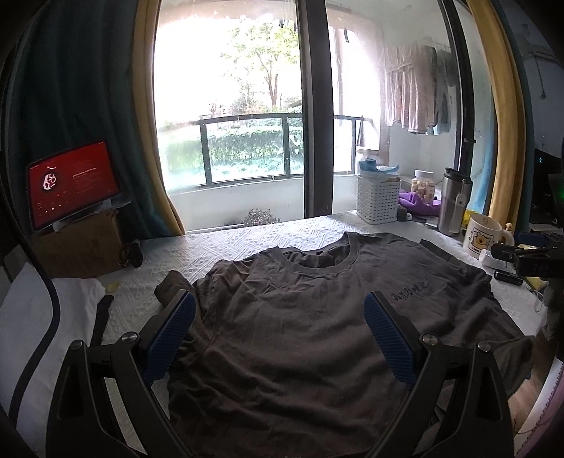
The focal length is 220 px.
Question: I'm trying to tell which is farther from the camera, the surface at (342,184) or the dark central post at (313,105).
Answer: surface at (342,184)

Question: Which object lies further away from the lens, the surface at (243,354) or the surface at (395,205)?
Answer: surface at (395,205)

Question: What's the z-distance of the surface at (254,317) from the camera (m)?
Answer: 0.281

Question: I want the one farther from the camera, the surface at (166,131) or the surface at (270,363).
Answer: surface at (166,131)

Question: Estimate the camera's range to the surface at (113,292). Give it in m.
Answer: 0.310

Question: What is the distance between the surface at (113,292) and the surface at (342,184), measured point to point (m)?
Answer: 2.152

